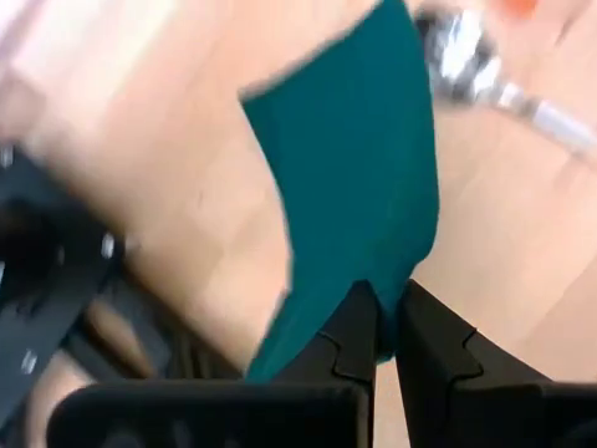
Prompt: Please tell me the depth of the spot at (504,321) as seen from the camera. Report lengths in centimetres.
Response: approximately 23.9 cm

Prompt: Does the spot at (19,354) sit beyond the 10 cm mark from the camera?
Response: yes

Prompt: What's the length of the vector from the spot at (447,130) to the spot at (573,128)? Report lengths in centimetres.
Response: approximately 7.5 cm

